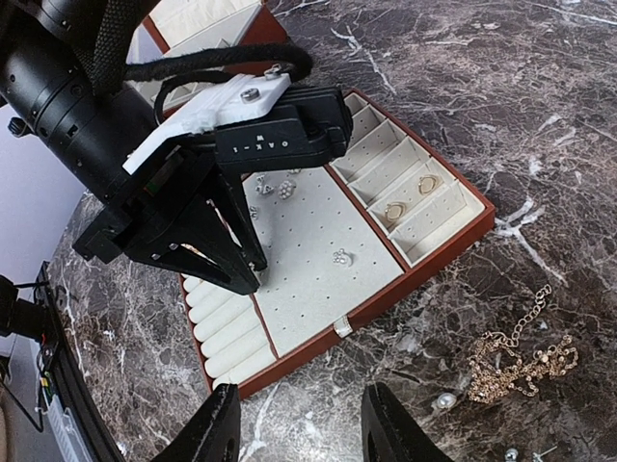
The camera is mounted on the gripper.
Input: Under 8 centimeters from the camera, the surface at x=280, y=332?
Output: no
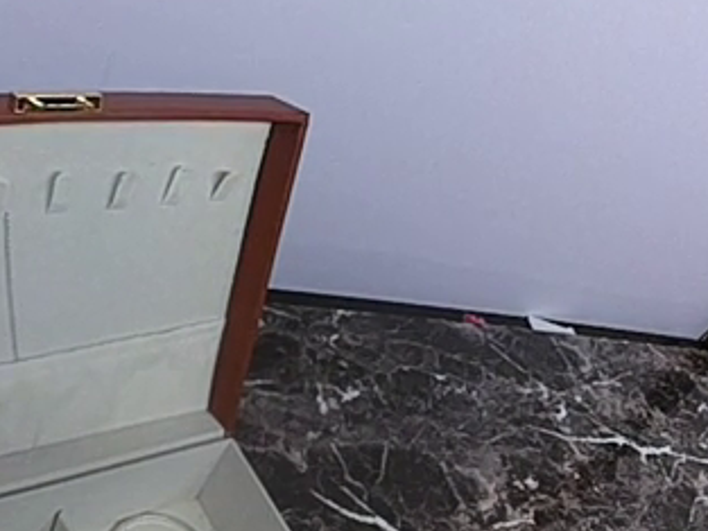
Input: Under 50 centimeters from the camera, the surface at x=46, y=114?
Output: yes
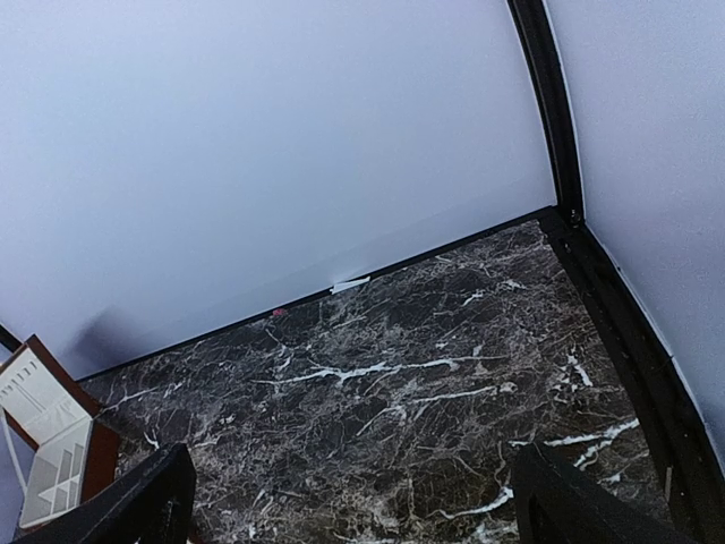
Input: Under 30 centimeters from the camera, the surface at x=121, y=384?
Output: no
